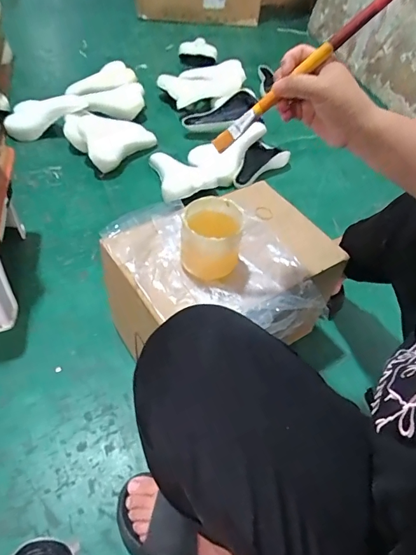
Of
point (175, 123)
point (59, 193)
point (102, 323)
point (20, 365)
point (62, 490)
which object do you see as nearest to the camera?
point (62, 490)

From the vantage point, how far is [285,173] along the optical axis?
1.299 metres

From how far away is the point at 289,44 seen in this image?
89.90 inches

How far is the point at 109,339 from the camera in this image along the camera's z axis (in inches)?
32.79

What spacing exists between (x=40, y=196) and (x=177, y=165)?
1.276 feet

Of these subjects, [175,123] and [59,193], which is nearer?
[59,193]

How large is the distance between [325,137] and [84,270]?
2.137ft

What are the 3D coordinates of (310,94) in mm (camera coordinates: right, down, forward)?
(109, -196, 433)

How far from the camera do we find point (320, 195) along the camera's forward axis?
128.0cm

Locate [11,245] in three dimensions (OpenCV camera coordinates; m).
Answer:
(-0.468, -0.076, 0.962)

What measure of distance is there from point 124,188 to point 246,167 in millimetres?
366

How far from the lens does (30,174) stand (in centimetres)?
115.0

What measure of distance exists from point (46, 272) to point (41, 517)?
49.4 centimetres

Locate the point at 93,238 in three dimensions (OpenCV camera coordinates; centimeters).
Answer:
(-29.1, -9.9, 102.6)

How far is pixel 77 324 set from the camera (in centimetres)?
85.2

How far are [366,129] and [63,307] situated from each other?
0.687 m

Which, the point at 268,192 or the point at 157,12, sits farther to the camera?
the point at 157,12

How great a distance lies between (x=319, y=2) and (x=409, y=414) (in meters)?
2.402

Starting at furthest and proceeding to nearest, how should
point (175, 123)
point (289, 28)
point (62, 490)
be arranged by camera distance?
point (289, 28) > point (175, 123) > point (62, 490)

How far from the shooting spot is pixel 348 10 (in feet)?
6.103

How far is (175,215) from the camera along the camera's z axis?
2.348ft

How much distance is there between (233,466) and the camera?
1.031 feet

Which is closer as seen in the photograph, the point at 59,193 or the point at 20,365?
the point at 20,365
